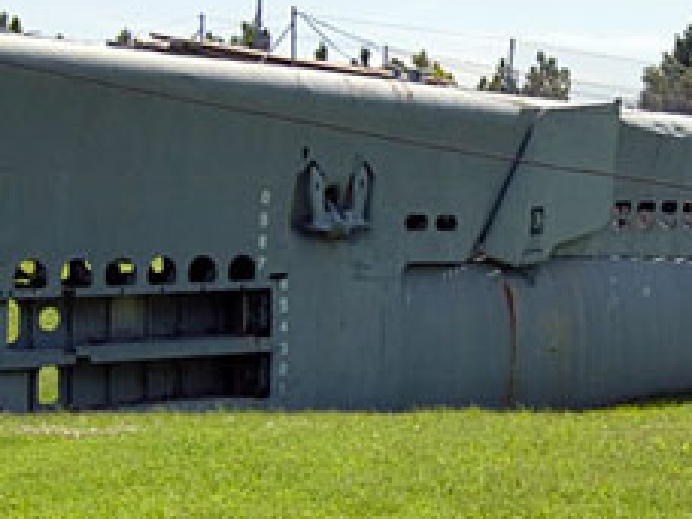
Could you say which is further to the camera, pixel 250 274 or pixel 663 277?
pixel 663 277

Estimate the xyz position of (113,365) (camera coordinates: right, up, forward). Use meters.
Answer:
(-1.86, -0.86, 11.60)

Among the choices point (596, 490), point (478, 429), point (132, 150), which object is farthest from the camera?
point (132, 150)

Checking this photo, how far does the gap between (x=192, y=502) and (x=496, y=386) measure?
6801 mm

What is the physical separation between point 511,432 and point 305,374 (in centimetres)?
339

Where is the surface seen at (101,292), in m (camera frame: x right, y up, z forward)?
(-1.91, -0.25, 11.27)

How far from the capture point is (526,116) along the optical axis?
13.9 metres

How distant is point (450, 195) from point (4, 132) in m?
4.40

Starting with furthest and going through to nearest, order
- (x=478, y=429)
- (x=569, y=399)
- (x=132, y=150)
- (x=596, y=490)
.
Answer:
(x=569, y=399) → (x=132, y=150) → (x=478, y=429) → (x=596, y=490)

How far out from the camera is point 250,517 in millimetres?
6743

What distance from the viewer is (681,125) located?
51.6 ft

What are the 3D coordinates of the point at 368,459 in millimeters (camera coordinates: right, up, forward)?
(144, -1150, 7926)

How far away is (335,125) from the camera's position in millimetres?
12420

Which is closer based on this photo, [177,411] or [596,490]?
[596,490]

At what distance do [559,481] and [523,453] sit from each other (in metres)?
0.90

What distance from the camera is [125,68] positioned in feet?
36.9

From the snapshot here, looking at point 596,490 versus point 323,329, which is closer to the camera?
point 596,490

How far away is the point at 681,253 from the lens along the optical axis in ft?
51.9

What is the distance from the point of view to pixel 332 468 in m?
7.72

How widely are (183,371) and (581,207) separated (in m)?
4.81

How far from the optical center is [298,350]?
12.2 m

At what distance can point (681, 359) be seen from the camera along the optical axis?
15086 mm

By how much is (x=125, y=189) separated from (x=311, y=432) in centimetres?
317
